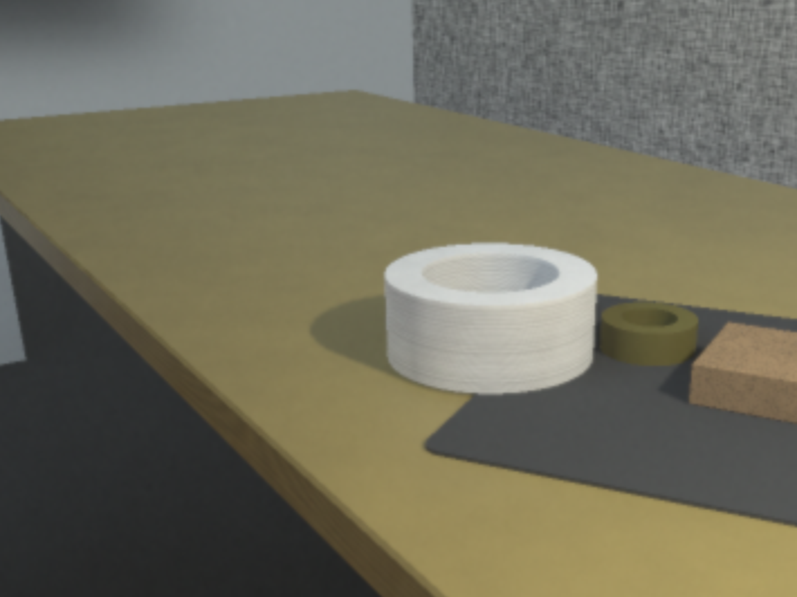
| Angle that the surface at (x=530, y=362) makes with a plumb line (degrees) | 0 deg |
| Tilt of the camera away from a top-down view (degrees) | 72 deg |
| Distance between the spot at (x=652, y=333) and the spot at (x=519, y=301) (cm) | 9 cm |
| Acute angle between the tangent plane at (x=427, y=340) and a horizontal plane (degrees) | 90 deg |
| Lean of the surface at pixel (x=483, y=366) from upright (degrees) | 0 deg |
